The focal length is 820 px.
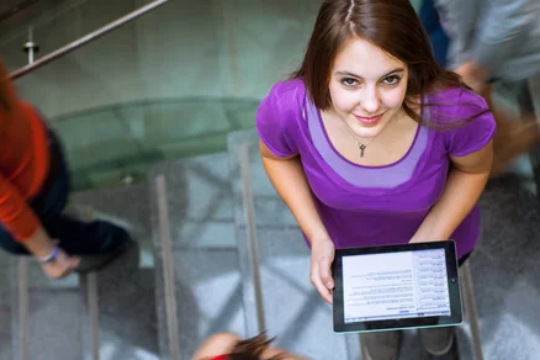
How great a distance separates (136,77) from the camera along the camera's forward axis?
144 inches

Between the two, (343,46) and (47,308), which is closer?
(343,46)

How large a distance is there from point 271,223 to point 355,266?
38.5 inches

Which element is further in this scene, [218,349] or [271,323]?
[271,323]

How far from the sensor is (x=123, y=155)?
3.50 m

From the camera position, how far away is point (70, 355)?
3123 millimetres

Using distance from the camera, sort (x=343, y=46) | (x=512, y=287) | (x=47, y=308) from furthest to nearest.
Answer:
(x=47, y=308) → (x=512, y=287) → (x=343, y=46)

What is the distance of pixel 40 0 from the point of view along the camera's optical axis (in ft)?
10.3

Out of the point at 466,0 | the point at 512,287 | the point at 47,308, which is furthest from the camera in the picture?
the point at 47,308

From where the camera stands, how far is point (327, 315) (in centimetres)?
271

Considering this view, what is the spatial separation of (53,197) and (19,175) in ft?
0.69

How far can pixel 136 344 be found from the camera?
3.06 meters

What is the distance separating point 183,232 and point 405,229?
4.02 ft

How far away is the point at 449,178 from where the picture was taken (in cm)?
188

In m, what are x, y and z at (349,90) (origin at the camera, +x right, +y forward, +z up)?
(0.15, 1.58, 0.17)

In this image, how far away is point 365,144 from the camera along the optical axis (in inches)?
69.8

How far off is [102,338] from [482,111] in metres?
1.91

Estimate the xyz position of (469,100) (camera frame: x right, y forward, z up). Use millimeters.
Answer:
(405, 1668, 162)

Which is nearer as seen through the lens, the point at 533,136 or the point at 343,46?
the point at 343,46

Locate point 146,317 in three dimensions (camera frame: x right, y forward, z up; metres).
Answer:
(-0.47, 3.12, -0.52)

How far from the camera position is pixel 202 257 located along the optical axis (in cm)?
302

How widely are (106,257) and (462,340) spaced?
55.3 inches

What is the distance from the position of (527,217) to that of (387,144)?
100cm
